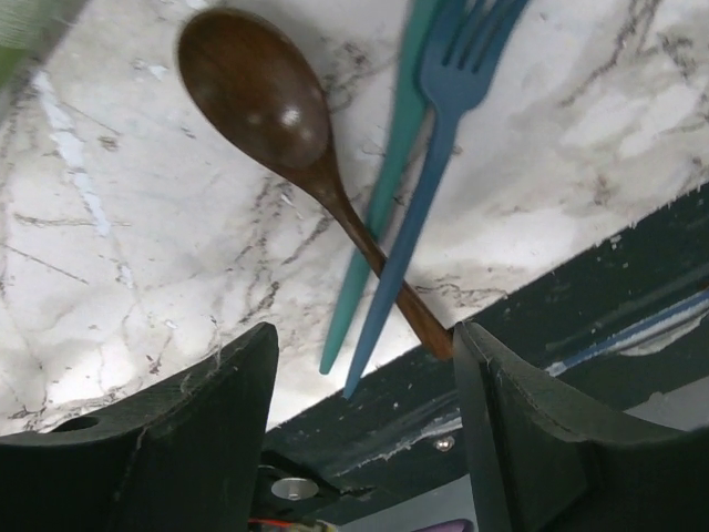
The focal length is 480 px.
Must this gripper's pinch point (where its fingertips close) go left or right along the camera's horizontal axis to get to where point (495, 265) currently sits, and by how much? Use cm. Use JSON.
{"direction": "right", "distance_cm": 5.2}

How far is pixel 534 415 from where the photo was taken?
7.5cm

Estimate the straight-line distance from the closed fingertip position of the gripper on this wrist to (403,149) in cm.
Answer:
5.9

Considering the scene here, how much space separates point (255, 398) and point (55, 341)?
0.480 feet

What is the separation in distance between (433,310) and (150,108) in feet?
0.427

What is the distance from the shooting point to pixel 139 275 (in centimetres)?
19.4

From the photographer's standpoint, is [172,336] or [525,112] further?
[172,336]

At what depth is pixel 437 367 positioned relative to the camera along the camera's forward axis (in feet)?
0.771

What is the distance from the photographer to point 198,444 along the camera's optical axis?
86 mm

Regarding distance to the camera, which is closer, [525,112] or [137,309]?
[525,112]

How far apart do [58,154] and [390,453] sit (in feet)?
0.740

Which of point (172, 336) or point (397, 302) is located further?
point (172, 336)

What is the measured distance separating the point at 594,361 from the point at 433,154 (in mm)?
148

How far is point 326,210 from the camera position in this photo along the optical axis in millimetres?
172

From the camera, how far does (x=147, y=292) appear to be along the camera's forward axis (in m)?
0.201

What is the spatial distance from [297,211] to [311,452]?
179 millimetres

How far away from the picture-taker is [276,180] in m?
0.164

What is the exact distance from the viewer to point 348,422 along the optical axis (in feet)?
0.887

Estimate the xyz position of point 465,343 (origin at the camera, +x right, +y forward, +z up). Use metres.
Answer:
(0.030, 0.127, -0.021)

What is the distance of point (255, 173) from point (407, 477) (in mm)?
232

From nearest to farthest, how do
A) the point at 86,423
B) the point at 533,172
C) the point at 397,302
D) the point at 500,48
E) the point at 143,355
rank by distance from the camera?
the point at 86,423
the point at 500,48
the point at 533,172
the point at 397,302
the point at 143,355

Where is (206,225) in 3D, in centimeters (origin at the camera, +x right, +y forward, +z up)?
(-5.3, 17.8, 1.5)

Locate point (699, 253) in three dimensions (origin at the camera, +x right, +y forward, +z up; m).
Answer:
(0.141, 0.185, 0.005)

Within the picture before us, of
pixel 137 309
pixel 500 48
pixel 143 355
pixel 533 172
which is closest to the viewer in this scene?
pixel 500 48

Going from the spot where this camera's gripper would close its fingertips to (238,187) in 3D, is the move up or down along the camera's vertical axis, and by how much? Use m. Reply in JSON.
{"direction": "up", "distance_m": 0.047}

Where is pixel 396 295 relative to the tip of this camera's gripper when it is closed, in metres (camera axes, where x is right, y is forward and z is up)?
(0.011, 0.027, 0.010)

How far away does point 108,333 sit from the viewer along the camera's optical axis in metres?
0.218
